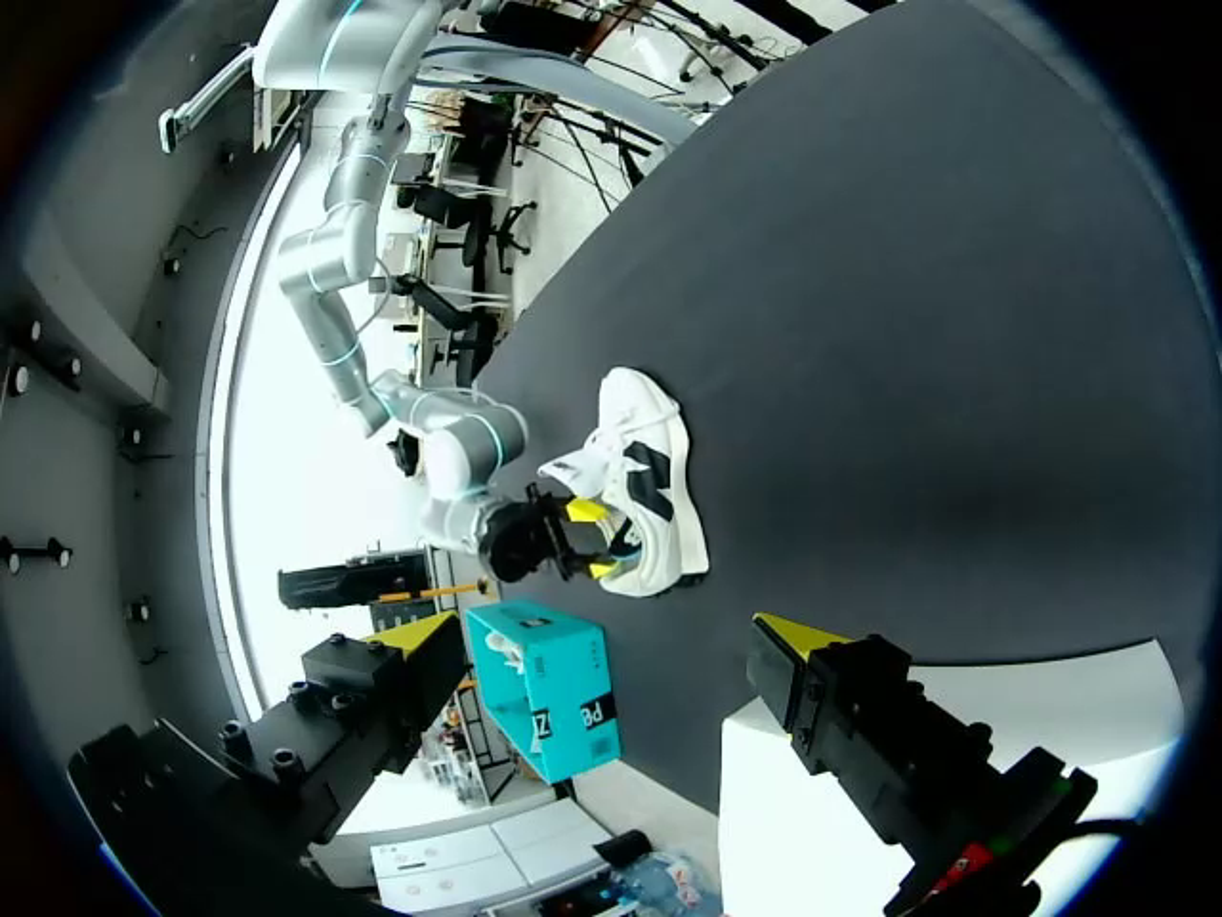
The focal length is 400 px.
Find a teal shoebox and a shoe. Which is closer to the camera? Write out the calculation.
Teal shoebox: at (554, 707), depth ~ 58.7 cm
Shoe: at (631, 467), depth ~ 45.7 cm
Comparison: 45.7 < 58.7
Closer to the camera: shoe
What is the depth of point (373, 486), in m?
2.95
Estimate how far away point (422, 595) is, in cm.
242.8
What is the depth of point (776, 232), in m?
0.35
